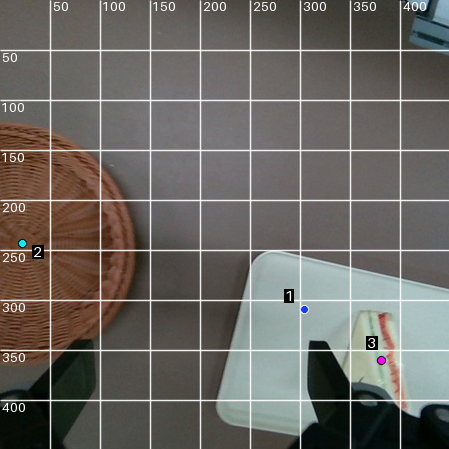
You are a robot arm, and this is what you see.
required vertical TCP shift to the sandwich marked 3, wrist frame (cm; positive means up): -17.2
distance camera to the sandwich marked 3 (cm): 47.9
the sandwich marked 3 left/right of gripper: right
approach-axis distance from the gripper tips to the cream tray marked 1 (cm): 34.5
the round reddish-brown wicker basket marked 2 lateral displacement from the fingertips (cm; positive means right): -25.8
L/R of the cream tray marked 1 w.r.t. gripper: right
